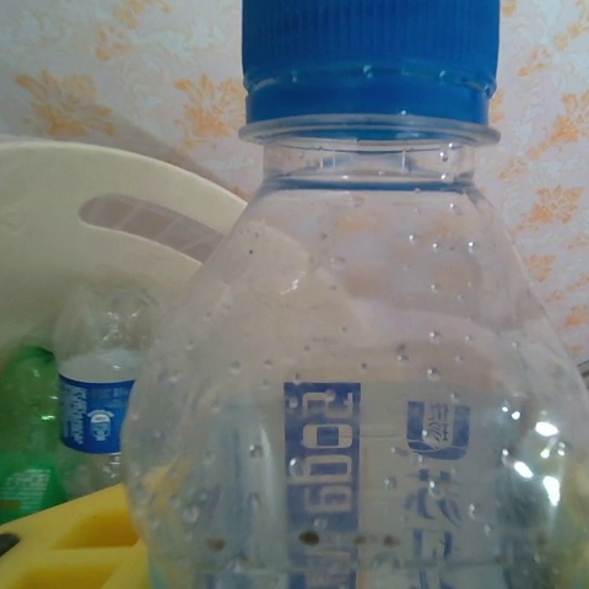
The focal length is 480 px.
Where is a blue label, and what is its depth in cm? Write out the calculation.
Pixel: (93, 408)
Edge pixels: (90, 452), (96, 383)
Apparent size = sqrt((96 - 90)^2 + (452 - 383)^2) = 69 px
Actual size: about 3.9 cm
Depth = focal length * actual size / apparent size = 480 * 3.9 / 69 = 27.1 cm
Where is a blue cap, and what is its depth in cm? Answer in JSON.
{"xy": [420, 58], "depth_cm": 6.4}
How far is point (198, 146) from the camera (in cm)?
35.4
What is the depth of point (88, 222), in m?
0.249
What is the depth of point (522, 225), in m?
0.472
